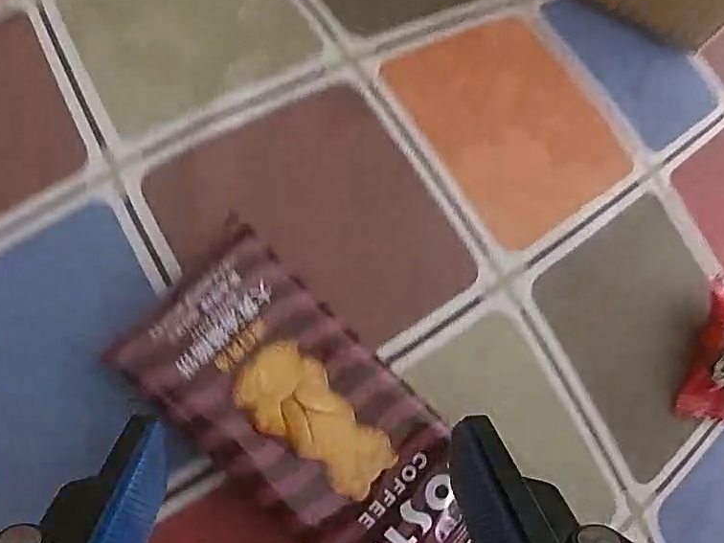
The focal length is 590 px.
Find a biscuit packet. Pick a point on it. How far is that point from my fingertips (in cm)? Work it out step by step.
Where the fingertips would meet: pixel (307, 430), depth ~ 13.1 cm
Biscuit packet: pixel (243, 358), depth ~ 12.3 cm
Ahead = object depth - fingertip depth = 12.3 - 13.1 = -0.8 cm
Right of the fingertips ~ -1.3 cm
Down from the fingertips ~ -1.8 cm
Distance = sqrt(ahead**2 + right**2 + down**2) = sqrt((-0.8)**2 + (-1.3)**2 + (-1.8)**2) = 2.4 cm
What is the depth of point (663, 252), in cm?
16.1
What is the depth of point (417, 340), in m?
0.140
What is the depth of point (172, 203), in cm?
14.2
